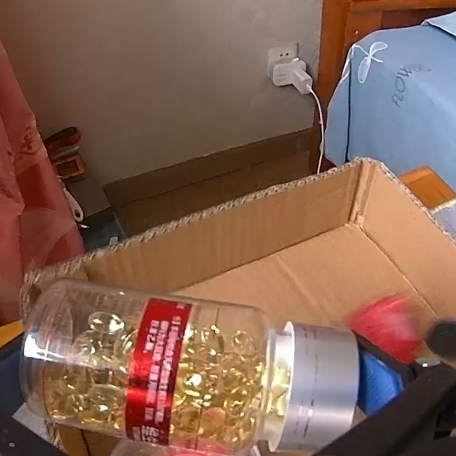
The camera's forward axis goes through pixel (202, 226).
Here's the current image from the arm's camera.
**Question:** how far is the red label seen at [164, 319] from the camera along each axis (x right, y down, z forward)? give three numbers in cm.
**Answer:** [-0.7, 2.4, 11.8]

